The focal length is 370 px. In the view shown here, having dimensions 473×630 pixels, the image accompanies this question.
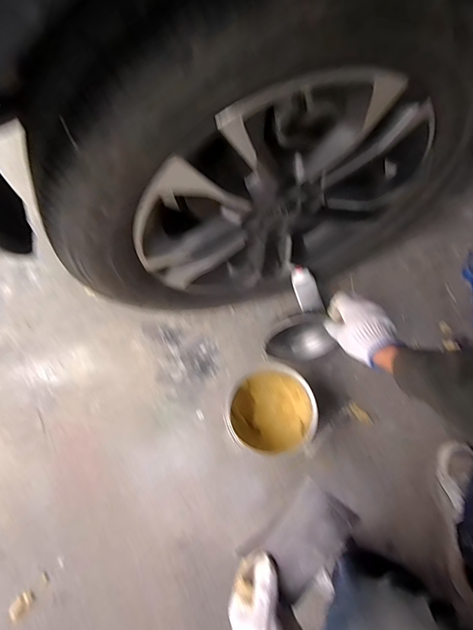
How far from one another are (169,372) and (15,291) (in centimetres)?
42.3

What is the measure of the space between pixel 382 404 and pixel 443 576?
29.8 centimetres

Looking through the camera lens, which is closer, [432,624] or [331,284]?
[432,624]

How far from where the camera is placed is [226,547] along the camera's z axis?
27.58 inches

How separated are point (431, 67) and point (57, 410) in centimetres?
84.9

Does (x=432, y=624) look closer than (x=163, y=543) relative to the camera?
Yes

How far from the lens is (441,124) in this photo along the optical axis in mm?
465

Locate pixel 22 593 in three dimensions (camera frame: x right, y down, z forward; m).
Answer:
(-0.394, 0.514, 0.688)

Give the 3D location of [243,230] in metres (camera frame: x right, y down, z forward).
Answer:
(0.011, -0.128, 0.563)

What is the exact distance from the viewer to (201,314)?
831 mm

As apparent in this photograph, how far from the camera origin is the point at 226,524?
0.715m

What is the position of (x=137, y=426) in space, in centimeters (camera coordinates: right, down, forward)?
(-20.8, 23.4, 78.7)

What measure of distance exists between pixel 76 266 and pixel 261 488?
1.755 feet

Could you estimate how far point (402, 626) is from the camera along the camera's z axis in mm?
271

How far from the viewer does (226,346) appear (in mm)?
813

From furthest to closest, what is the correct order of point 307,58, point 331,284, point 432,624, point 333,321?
1. point 331,284
2. point 333,321
3. point 307,58
4. point 432,624

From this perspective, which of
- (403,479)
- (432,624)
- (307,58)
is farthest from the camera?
(403,479)

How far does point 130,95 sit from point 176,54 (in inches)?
1.87

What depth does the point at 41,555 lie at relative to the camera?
708mm

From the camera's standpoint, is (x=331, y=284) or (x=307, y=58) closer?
(x=307, y=58)

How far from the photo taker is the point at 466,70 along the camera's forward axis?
38.3 centimetres

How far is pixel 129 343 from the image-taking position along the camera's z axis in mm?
833

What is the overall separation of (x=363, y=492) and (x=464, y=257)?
53.3 centimetres
